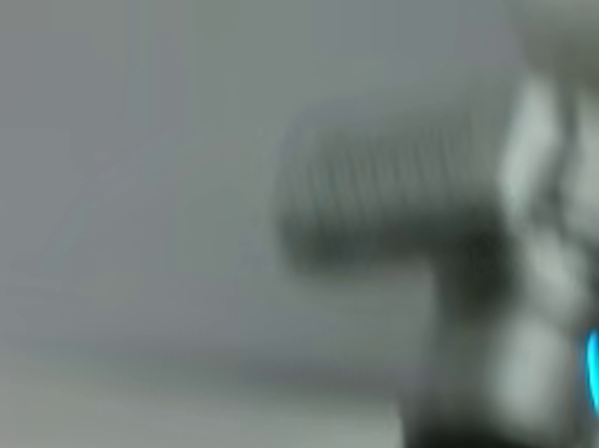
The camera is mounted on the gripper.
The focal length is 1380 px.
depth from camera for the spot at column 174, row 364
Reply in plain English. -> The spot at column 174, row 364 has a depth from the camera of 822mm.
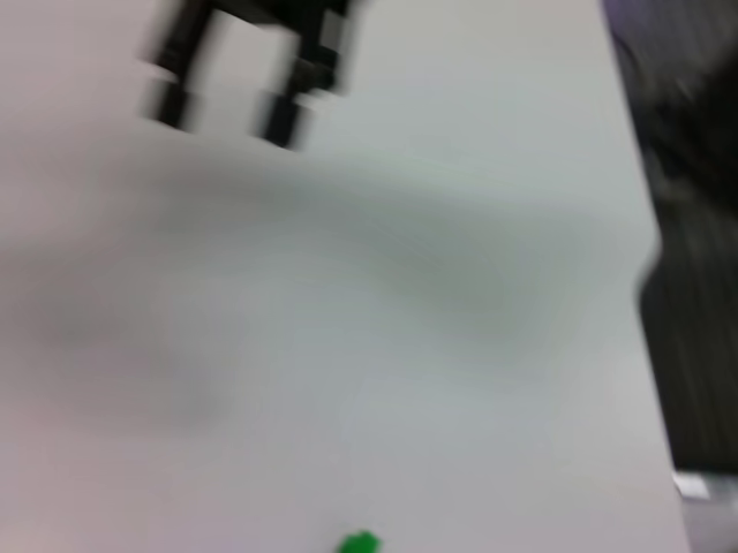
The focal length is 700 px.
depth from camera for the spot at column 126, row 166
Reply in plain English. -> The spot at column 126, row 166 has a depth from the camera of 407mm.
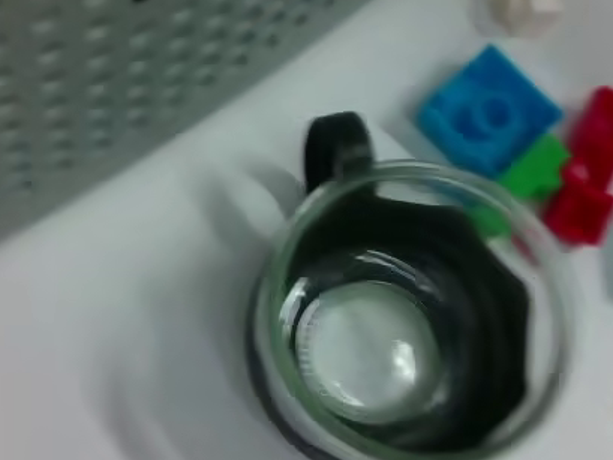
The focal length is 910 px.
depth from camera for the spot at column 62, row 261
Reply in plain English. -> The spot at column 62, row 261 has a depth from the camera of 241mm.
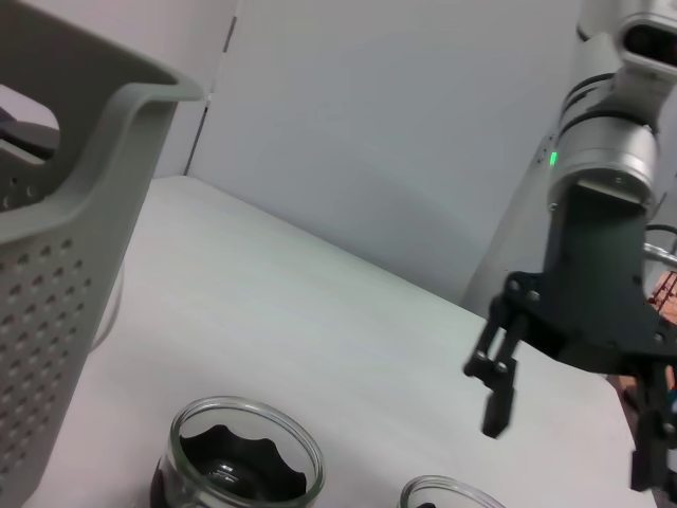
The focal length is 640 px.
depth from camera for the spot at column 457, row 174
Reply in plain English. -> The spot at column 457, row 174 has a depth from the camera of 760mm.
